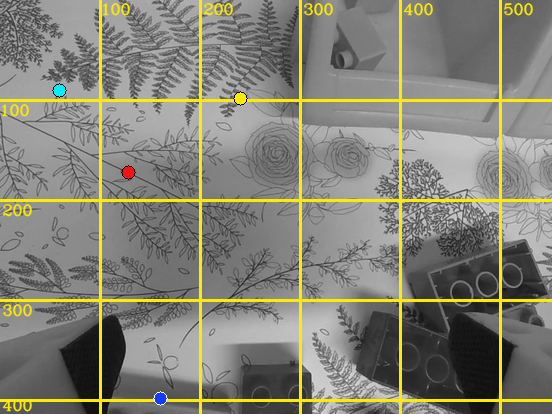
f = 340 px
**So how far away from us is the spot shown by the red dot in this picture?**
7.1 inches

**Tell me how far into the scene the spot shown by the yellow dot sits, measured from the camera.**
7.9 inches

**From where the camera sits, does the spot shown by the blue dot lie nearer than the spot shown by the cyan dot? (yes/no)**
Yes

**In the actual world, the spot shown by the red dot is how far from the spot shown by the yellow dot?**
3.0 inches

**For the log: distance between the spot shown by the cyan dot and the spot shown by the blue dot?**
6.7 inches

